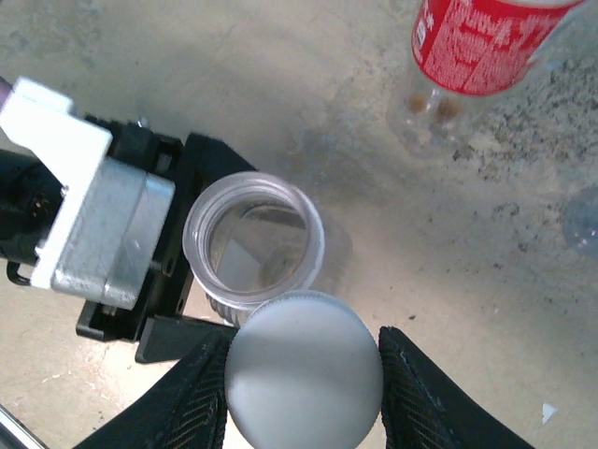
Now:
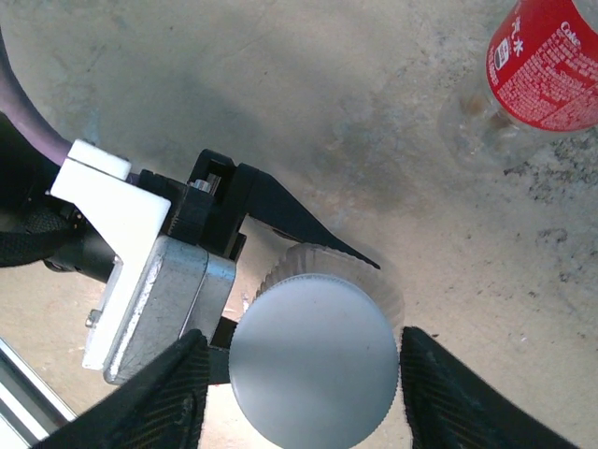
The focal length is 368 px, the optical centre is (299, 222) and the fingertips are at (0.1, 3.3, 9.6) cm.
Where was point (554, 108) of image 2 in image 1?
[470, 71]
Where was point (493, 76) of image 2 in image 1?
[418, 55]
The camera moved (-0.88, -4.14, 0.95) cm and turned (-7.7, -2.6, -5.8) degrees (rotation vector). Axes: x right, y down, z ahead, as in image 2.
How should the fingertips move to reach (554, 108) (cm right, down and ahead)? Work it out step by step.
In image 1: (470, 71)
Lens distortion: small
Corrected for the turn = (470, 71) rotated by (7.7, 2.6, 5.8) degrees = (521, 26)
Shift in y = 26 - 108 = -82 px
Pixels from centre = 26 - 222 = -196 px
Depth = (focal length * move down - pixels from centre * move ahead) / shift = (368 * (-4.14) - (-196) * 0.95) / (-82) = (-1523.52 - (-186.2)) / (-82) = -1337.32 / (-82) = 16.3 cm
Right of the camera: about 11.5 cm
Down from the camera: about -5.1 cm
From the fingertips = (right, down, depth) - fingertips = (11.5, -5.1, 16.3) - (0.1, 3.3, 9.6) = (11.4, -8.4, 6.7) cm
Would closing now pinch that exact spot? no
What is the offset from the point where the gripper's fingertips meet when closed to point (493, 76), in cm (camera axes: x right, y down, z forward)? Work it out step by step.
In image 1: (418, 55)
Lens distortion: small
Corrected for the turn = (418, 55) rotated by (7.7, 2.6, 5.8) degrees = (467, 3)
Shift in y = 3 - 76 = -73 px
Pixels from centre = 3 - 222 = -219 px
Depth = (focal length * move down - pixels from centre * move ahead) / shift = (368 * (-4.14) - (-219) * 0.95) / (-73) = (-1523.52 - (-208.05)) / (-73) = -1315.47 / (-73) = 18.0 cm
Right of the camera: about 9.7 cm
Down from the camera: about -7.2 cm
From the fingertips = (right, down, depth) - fingertips = (9.7, -7.2, 18.0) - (0.1, 3.3, 9.6) = (9.6, -10.5, 8.4) cm
Would closing now pinch that exact spot? no
